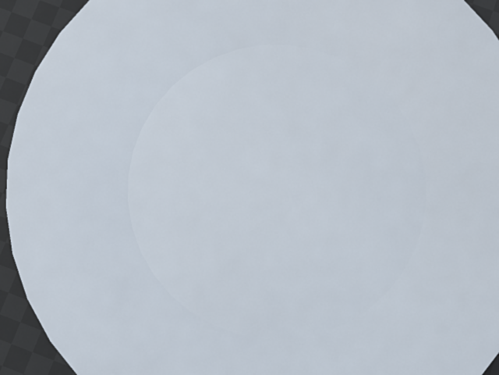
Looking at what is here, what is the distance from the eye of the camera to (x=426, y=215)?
1.214ft

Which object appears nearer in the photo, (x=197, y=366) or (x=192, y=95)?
(x=197, y=366)

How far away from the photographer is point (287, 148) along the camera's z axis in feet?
1.230

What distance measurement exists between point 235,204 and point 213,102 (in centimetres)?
4.4

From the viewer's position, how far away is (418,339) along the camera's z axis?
354 millimetres

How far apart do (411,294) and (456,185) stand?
48mm

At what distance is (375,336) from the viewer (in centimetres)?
35.8

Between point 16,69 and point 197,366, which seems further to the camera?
point 16,69

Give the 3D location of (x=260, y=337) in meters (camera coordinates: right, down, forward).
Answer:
(0.005, 0.060, 0.361)

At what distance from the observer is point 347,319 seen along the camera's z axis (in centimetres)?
36.3

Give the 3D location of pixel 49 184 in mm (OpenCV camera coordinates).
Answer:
(-80, -1, 361)

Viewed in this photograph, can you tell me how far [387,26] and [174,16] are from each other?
0.293 feet

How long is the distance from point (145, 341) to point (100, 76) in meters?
0.109

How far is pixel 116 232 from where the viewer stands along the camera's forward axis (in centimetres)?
36.6

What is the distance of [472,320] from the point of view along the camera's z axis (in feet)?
1.155

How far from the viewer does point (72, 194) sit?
36.3cm

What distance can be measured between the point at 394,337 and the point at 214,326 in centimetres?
7.2

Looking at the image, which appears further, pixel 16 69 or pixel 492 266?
pixel 16 69

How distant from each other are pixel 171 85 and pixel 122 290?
0.088 metres

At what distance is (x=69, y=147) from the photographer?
1.199 feet

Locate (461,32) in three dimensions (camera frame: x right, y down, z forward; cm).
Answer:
(8.7, -6.4, 37.1)
